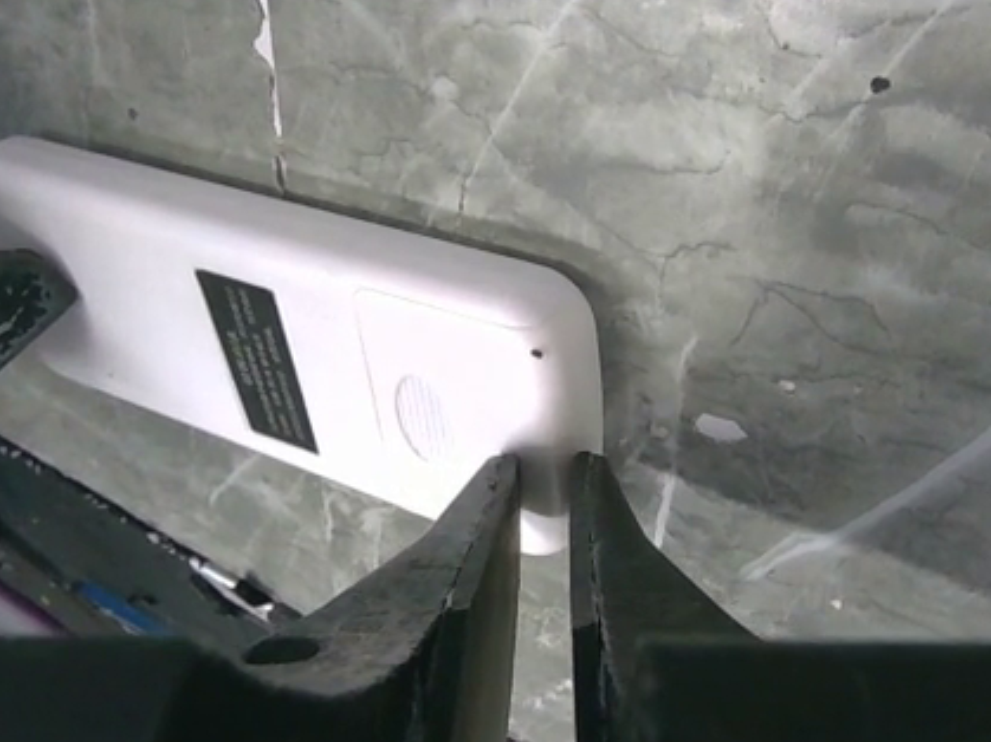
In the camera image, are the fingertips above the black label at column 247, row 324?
No.
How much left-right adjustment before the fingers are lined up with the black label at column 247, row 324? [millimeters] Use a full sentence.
The side-to-side move that centers the gripper on the black label at column 247, row 324 is 51 mm left.
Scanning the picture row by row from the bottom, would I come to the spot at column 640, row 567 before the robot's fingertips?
Yes.
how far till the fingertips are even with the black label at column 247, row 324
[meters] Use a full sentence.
Along the tool axis, the black label at column 247, row 324 sits beyond the tool tip by 0.024 m.
